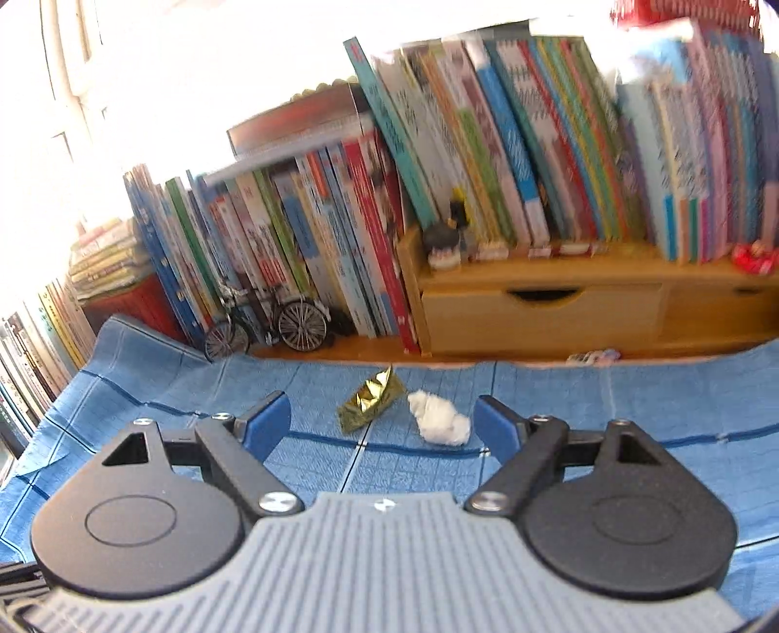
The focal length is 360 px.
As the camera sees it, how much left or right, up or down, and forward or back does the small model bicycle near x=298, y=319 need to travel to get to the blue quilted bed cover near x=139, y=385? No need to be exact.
25 centimetres to the left, 10 centimetres down, 1 centimetre back
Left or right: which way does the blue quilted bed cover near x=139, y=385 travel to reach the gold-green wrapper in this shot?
right
